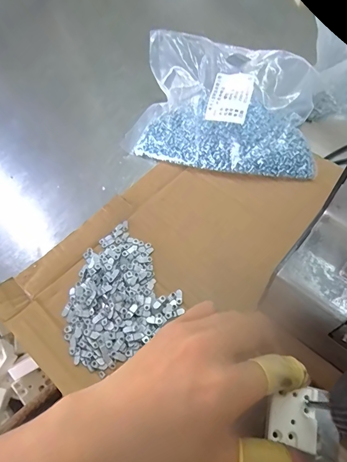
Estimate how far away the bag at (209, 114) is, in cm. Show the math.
Opposite edges: (123, 140), (314, 173)
Actual size ≈ 20.5 cm
Size in the image = √((314 − 123)² + (173 − 140)²) = 194 px
Focal length ≈ 330 px
Depth = focal length × actual size ÷ size in the image = 330 × 20.5 ÷ 194 = 34.9 cm
